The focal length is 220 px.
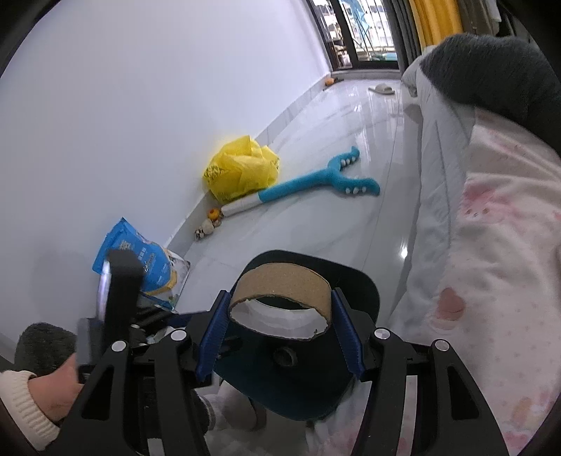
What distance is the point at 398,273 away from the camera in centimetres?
51.4

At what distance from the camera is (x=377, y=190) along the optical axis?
2.260 feet

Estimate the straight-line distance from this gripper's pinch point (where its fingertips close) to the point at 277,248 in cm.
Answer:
58.4

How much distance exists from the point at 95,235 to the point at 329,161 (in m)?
0.946

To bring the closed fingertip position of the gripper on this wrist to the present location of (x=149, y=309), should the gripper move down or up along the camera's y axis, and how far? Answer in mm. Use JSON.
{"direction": "down", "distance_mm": 53}

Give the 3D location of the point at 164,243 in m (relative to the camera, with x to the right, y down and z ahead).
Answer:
(-0.481, 0.029, 0.800)

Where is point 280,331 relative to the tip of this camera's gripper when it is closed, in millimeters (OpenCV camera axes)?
(-1, 22, -5)

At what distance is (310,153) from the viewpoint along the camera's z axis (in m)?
0.971

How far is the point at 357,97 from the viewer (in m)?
1.236

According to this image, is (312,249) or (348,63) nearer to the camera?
(312,249)

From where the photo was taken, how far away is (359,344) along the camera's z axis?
69mm

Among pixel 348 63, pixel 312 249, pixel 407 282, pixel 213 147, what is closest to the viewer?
pixel 407 282

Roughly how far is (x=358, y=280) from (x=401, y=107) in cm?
128.2

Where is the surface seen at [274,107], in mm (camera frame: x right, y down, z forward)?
(-36, -789, 1148)

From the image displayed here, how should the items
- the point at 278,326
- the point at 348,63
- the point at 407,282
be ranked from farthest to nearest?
the point at 348,63 → the point at 407,282 → the point at 278,326

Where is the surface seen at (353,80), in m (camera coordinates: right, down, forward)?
(0.664, -1.416, 1.493)

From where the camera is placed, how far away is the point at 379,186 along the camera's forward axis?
69.3cm

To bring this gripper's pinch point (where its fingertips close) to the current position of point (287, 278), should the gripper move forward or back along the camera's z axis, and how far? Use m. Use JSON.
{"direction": "back", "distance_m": 0.025}

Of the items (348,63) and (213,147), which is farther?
(348,63)

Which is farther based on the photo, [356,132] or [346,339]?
[356,132]

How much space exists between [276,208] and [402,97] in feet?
3.981

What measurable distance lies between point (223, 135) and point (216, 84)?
264 mm

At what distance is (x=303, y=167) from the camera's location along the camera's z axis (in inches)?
36.43

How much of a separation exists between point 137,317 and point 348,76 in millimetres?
2248

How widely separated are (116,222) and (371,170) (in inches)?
38.90

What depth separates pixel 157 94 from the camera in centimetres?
59.6

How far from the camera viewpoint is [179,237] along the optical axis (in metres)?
0.845
